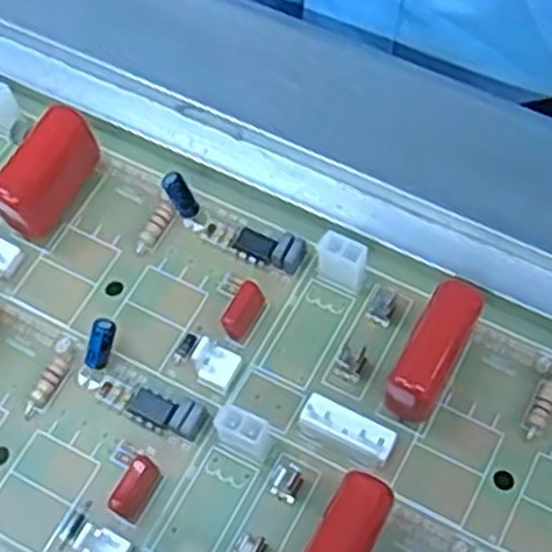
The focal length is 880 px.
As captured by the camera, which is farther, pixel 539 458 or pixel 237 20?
pixel 237 20

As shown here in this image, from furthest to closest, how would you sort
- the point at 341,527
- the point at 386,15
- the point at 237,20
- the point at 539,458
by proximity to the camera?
the point at 386,15 > the point at 237,20 > the point at 539,458 > the point at 341,527

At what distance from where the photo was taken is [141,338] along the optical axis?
0.637 feet

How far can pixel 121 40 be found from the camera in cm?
22.1

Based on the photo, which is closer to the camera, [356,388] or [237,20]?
[356,388]

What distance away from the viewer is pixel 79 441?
18.4cm

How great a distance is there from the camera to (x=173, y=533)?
17.5 cm

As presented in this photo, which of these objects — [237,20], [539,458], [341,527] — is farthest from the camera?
[237,20]

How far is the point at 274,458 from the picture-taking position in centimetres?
18.0

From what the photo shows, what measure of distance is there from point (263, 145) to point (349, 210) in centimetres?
2.6

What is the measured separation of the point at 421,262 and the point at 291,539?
6.7cm

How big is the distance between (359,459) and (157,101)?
9.8 centimetres

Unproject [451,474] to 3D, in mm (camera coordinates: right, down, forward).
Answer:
(36, 41, 177)

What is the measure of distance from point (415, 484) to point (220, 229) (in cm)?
7.4

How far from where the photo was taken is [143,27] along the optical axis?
0.221 metres

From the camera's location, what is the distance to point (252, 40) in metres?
0.215

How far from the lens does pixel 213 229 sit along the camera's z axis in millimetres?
206

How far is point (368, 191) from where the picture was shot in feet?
0.654

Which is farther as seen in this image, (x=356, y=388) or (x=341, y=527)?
(x=356, y=388)

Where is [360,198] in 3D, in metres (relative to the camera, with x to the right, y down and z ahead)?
(0.019, -0.018, 0.199)

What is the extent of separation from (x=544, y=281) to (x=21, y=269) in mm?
118

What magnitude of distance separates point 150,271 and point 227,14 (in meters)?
0.068

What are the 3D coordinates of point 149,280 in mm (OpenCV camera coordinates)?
(-29, 1, 201)
